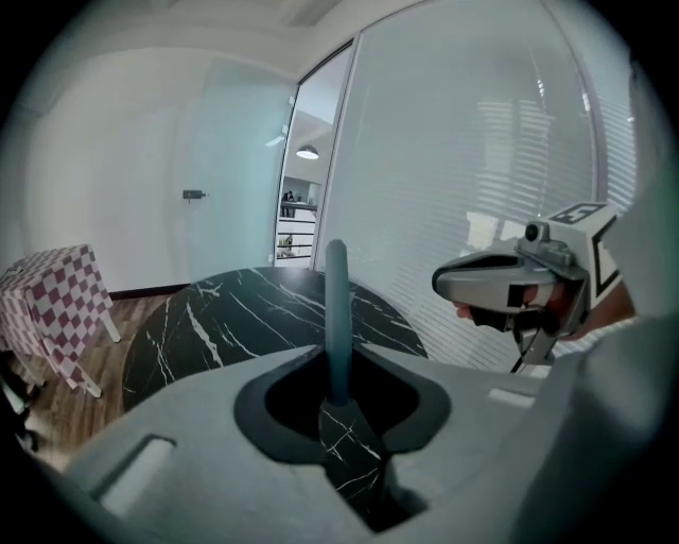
Input: For a 1.1 inches opening, is the teal utility knife narrow enough?
A: No
B: Yes
Output: B
Input: At what distance from the camera does the teal utility knife appear?
A: 2.6 inches
B: 4.2 inches
Output: B
